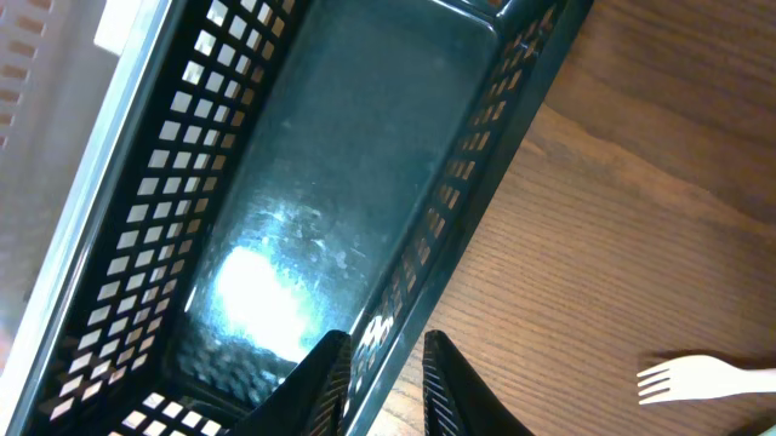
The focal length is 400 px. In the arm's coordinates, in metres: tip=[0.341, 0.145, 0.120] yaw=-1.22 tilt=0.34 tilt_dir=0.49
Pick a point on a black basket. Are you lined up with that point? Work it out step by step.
Black basket: at (311, 170)
Spot straight below the gripper: (396, 257)
Error right in the picture ~ -0.048 m
Error up in the picture ~ 0.049 m
Picture right, in the arm's axes = (cos(yaw), sin(yaw)) = (cos(-1.22), sin(-1.22)) = (0.344, -0.939)
Picture up, in the arm's axes = (-sin(yaw), cos(yaw)) = (0.939, 0.344)
Move = error right * picture right + error up * picture up = -0.048 * (0.344, -0.939) + 0.049 * (0.939, 0.344) = (0.029, 0.062) m
Goal = tip + move = (0.341, 0.145) + (0.029, 0.062) = (0.370, 0.207) m
Length of the move = sqrt(0.029**2 + 0.062**2) = 0.068 m
Lined up (within 0.02 m)? 0.068 >= 0.02, so no
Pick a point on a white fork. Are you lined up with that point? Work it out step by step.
White fork: at (694, 377)
Spot straight below the gripper: (396, 257)
Error right in the picture ~ 0.169 m
Error up in the picture ~ -0.066 m
Picture right, in the arm's axes = (cos(yaw), sin(yaw)) = (cos(-1.22), sin(-1.22)) = (0.344, -0.939)
Picture up, in the arm's axes = (-sin(yaw), cos(yaw)) = (0.939, 0.344)
Move = error right * picture right + error up * picture up = 0.169 * (0.344, -0.939) + (-0.066) * (0.939, 0.344) = (-0.004, -0.181) m
Goal = tip + move = (0.341, 0.145) + (-0.004, -0.181) = (0.337, -0.036) m
Length of the move = sqrt((-0.004)**2 + (-0.181)**2) = 0.181 m
Lined up (within 0.02 m)? 0.181 >= 0.02, so no
